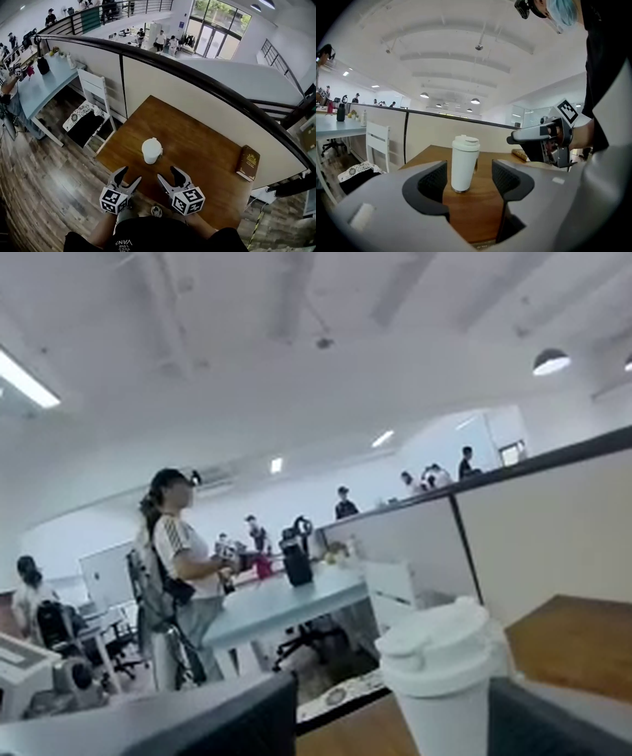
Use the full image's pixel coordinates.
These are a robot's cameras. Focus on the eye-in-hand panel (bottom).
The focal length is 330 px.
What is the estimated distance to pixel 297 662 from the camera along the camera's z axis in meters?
2.655

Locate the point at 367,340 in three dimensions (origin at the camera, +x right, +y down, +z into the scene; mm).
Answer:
(660, -2329, 4406)

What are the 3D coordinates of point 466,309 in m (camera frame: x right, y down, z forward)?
(2.140, -2.991, 4.249)

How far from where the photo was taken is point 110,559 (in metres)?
4.987

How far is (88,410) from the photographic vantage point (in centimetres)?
394.9

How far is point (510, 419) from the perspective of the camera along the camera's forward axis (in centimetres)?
483.9

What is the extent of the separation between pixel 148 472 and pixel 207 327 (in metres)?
1.864

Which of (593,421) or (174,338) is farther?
(593,421)

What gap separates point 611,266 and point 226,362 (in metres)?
5.399

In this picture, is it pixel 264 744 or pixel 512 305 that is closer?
pixel 264 744

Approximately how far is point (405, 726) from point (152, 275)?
10.948ft

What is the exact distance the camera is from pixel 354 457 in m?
5.215

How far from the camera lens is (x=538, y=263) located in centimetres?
299.8

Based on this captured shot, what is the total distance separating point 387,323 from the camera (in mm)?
4197

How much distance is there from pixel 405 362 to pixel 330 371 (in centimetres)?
111.5

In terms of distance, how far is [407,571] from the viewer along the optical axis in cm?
85.1

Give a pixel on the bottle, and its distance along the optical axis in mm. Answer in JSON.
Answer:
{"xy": [455, 720], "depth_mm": 161}

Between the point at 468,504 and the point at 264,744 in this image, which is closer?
the point at 264,744
